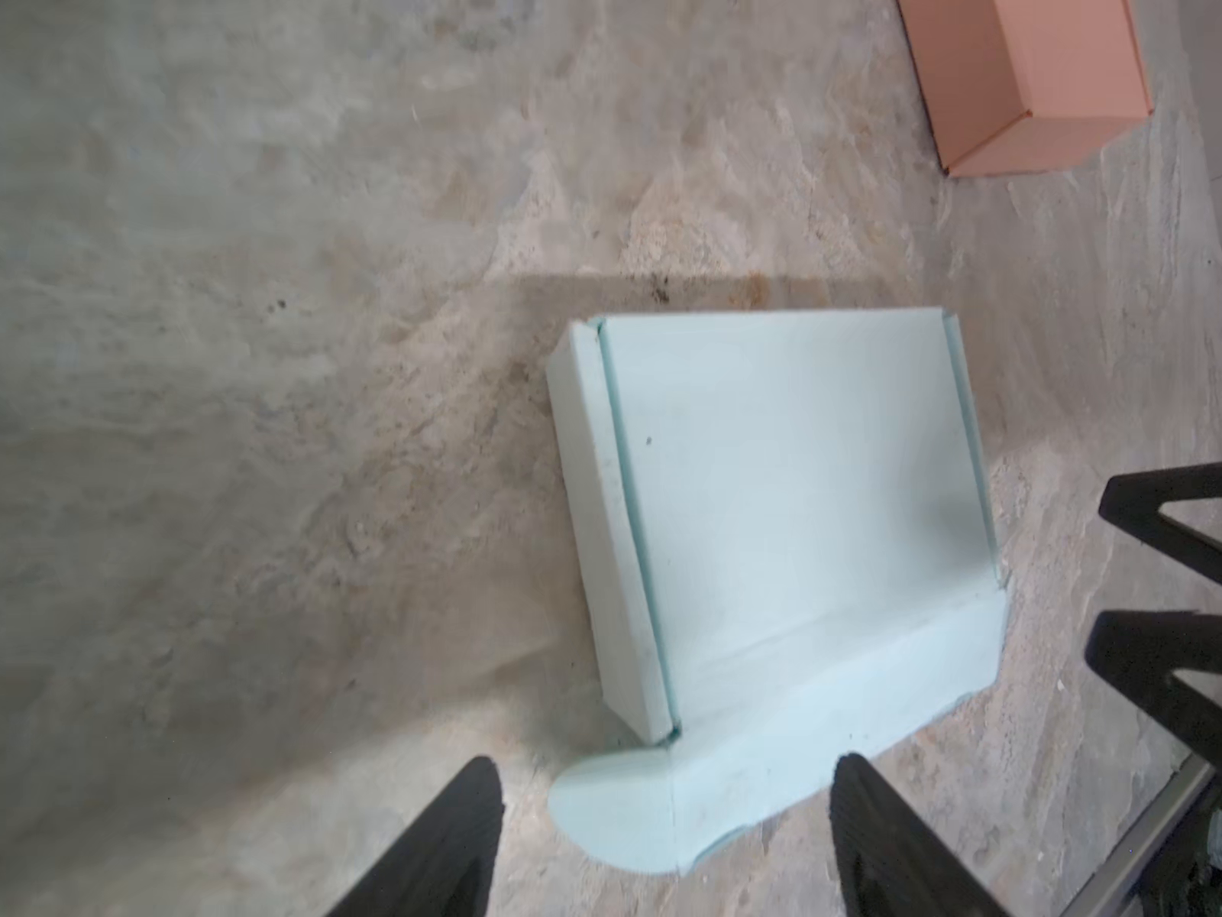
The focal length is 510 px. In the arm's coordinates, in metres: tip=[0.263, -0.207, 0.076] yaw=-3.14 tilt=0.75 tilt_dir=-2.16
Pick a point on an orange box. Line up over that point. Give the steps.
Orange box: pixel (1034, 87)
Spot straight below the gripper: (550, 694)
Offset right in the picture: about 0.206 m
Offset up in the picture: about 0.242 m
Picture right, in the arm's axes = (cos(yaw), sin(yaw)) = (cos(-3.14), sin(-3.14)) = (-1.000, -0.002)
Picture up, in the arm's axes = (-sin(yaw), cos(yaw)) = (0.002, -1.000)
Move = offset right * picture right + offset up * picture up = 0.206 * (-1.000, -0.002) + 0.242 * (0.002, -1.000) = (-0.206, -0.242) m
New position = tip + move = (0.263, -0.207) + (-0.206, -0.242) = (0.057, -0.449) m
Length of the move = sqrt((-0.206)^2 + (-0.242)^2) = 0.318 m
Lined up to begin with (within 0.02 m)? 0.318 >= 0.02, so no
